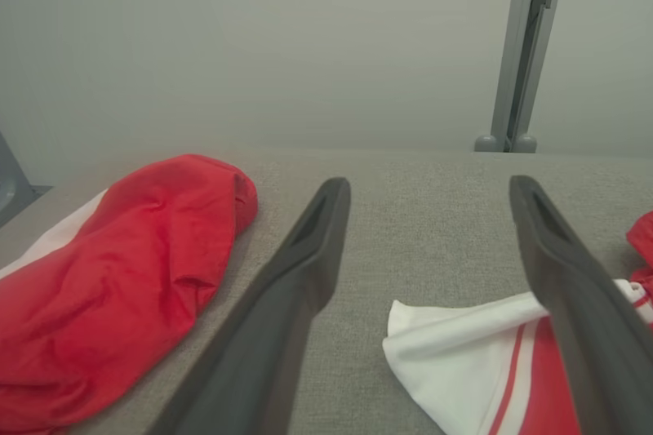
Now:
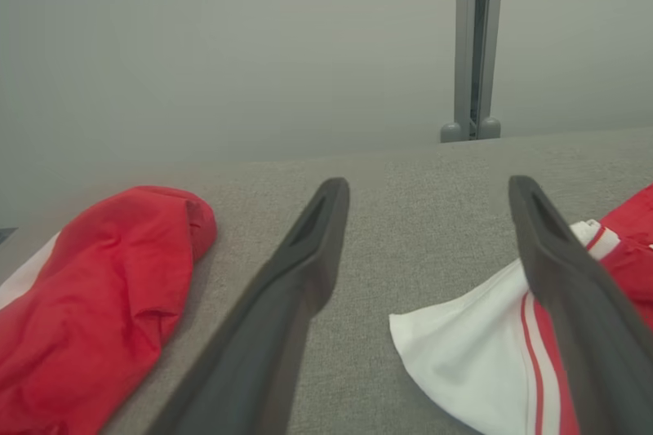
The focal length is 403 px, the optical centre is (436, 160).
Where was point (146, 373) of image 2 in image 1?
[178, 341]
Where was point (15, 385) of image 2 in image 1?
[48, 335]
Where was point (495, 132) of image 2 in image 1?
[531, 149]
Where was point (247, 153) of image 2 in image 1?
[282, 141]
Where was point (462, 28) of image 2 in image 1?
[511, 41]
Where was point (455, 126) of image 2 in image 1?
[490, 138]
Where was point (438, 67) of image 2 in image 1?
[482, 77]
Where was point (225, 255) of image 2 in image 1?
[263, 234]
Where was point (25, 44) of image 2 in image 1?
[87, 10]
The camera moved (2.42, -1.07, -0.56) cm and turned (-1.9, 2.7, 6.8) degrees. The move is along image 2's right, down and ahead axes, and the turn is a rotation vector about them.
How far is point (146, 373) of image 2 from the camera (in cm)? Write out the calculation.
In image 1: (178, 341)
Lens distortion: too large to triangulate
Estimated depth: about 22.8 cm
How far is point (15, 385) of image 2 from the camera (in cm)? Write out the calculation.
In image 1: (48, 335)
Lens distortion: too large to triangulate
Estimated depth: about 19.8 cm
